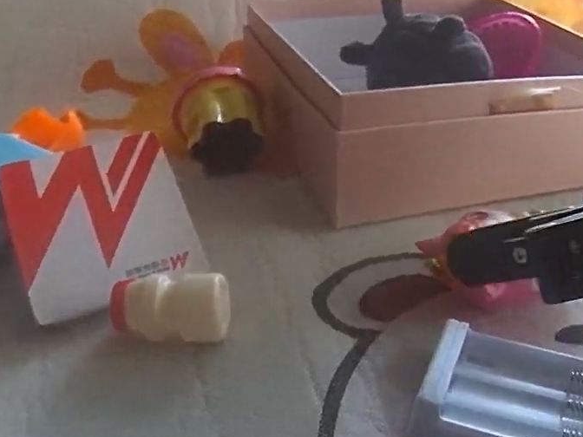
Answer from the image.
**Does the small white bottle at pixel (188,304) fall short of being as close to the camera as the black plush at pixel (415,50)?**
No.

**To tow the small white bottle at pixel (188,304) further from the centre of the photo, which side of it should the rope be tied to, right or left?**
Left.

**After rotating the frame by 180°, which direction from the black plush at pixel (415,50), right or left, would you look to find the small white bottle at pixel (188,304)?**
Right.

**Which half of the photo could be discarded by mistake without losing the part of the pink box at pixel (396,152), right or left?**
Left.

**If each half of the frame held a separate inventory, which half's inventory, left or right, would contain the black plush at pixel (415,50)?**
Right.

